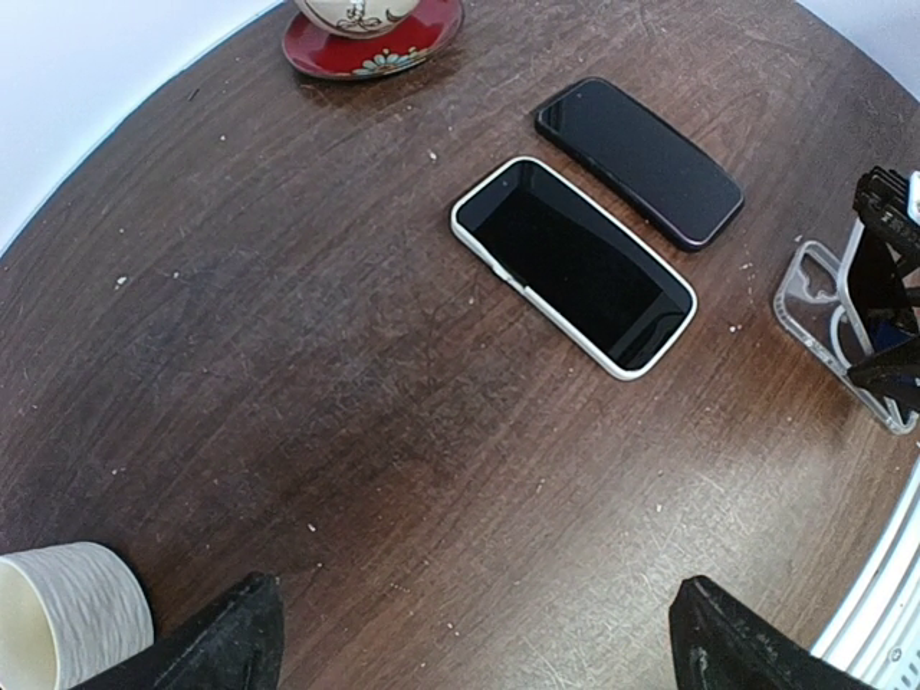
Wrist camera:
> Which side edge of the image is the red saucer at 318,53 close to, left or right?
Left
> When the wrist drifts left in the image from above the white mug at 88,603, is it going toward or away from the phone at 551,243?
Away from
> Cutting the photo along a vertical line between the white mug and the phone, which half, left or right, would the phone end up in?
Right
